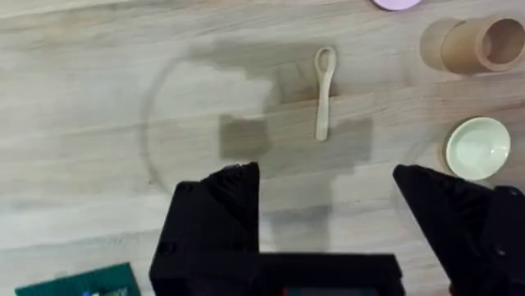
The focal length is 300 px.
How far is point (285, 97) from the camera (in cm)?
36.4
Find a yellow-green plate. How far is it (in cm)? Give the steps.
Position in the image: (477, 148)
Opposite edges: (444, 149), (510, 149)
Size in pixels = 510 − 444 = 66 px
Physical size ≈ 8.4 cm
Depth = focal length × physical size / size in pixels = 300 × 8.4 / 66 = 38.2 cm
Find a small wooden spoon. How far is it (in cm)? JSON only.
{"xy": [323, 90], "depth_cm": 36.2}
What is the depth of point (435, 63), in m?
0.359
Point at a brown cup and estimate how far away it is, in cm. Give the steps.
Position in the image: (475, 45)
Opposite edges: (481, 19), (484, 71)
Size in pixels = √((484 − 481)² + (71 − 19)²) = 52 px
Physical size ≈ 5.3 cm
Depth = focal length × physical size / size in pixels = 300 × 5.3 / 52 = 30.6 cm
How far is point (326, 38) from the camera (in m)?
0.351
